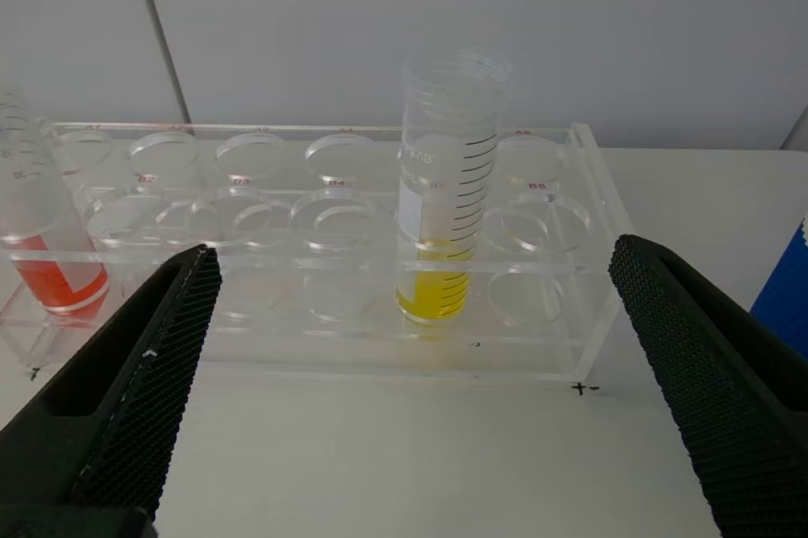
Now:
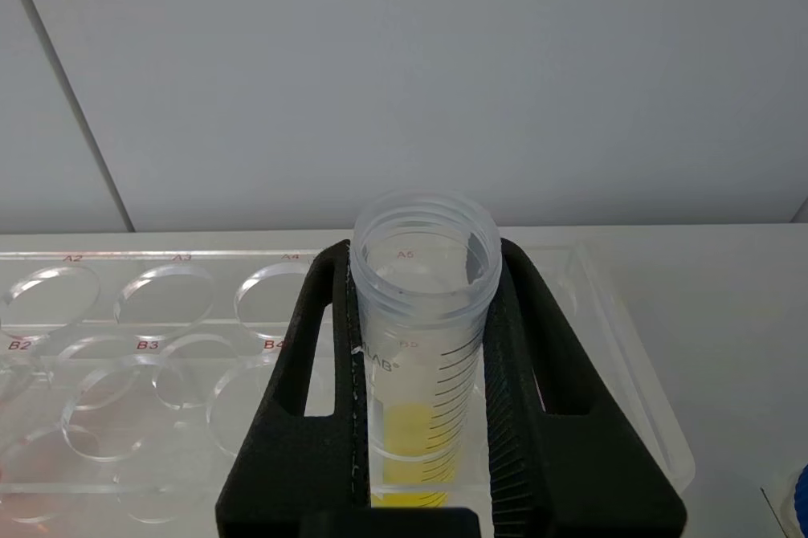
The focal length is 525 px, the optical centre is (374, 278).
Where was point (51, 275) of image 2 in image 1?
[159, 140]
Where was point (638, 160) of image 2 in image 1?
[646, 81]
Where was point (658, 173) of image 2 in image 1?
[663, 94]
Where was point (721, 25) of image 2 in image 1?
out of view
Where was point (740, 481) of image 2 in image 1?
hidden
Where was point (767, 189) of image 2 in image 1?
[758, 117]
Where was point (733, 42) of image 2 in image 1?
out of view
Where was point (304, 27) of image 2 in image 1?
out of view
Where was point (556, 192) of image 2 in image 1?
[574, 106]
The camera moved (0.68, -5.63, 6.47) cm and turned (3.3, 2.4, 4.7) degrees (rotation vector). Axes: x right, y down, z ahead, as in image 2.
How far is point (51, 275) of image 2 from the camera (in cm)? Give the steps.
Same point in image 1: (159, 140)
Lens distortion: small
Corrected for the turn = (159, 140) rotated by (-3.3, -2.4, -4.7) degrees = (126, 189)
Shift in y = 189 - 275 = -86 px
Pixels from centre = 189 - 278 = -89 px
Depth = (focal length * move down - pixels from centre * move ahead) / shift = (525 * (-5.63) - (-89) * 6.47) / (-86) = (-2955.75 - (-575.83)) / (-86) = -2379.92 / (-86) = 27.7 cm
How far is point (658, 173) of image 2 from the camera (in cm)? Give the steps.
Same point in image 1: (663, 94)
Lens distortion: small
Corrected for the turn = (663, 94) rotated by (-3.3, -2.4, -4.7) degrees = (616, 110)
Shift in y = 110 - 173 = -63 px
Pixels from centre = 110 - 278 = -168 px
Depth = (focal length * move down - pixels from centre * move ahead) / shift = (525 * (-5.63) - (-168) * 6.47) / (-63) = (-2955.75 - (-1086.96)) / (-63) = -1868.79 / (-63) = 29.7 cm
